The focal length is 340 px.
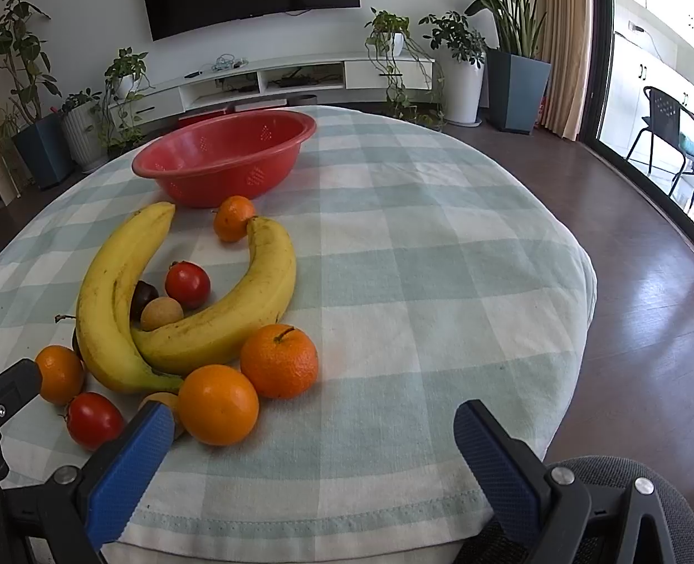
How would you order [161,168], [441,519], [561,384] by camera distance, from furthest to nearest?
1. [161,168]
2. [561,384]
3. [441,519]

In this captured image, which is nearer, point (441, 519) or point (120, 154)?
point (441, 519)

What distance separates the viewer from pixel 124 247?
0.18m

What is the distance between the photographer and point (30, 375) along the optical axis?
10.3cm

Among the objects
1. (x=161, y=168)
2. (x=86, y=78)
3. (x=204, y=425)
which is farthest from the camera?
(x=86, y=78)

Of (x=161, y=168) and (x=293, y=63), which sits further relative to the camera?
(x=293, y=63)

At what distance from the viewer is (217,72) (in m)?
1.70

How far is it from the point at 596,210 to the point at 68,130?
10.156 feet

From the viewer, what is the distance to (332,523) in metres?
0.11

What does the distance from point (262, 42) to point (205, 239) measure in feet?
7.18

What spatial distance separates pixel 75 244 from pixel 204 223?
16.2 centimetres

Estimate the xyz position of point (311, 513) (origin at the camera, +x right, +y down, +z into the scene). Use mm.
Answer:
(-13, 96, 119)

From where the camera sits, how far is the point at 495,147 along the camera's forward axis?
173.2 cm

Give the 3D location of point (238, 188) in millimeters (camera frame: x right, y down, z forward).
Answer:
(-95, -85, 285)

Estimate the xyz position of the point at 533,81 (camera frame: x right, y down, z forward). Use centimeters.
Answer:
(120.2, -127.0, 165.0)

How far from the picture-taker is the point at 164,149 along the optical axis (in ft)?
1.10

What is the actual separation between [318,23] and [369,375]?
2.33m

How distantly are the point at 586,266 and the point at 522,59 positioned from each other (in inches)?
80.48

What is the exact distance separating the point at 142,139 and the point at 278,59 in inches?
39.20

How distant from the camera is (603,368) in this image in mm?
739

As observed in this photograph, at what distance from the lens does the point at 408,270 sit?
0.776 feet

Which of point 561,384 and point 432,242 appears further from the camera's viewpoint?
point 432,242

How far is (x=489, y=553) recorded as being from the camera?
0.291 ft
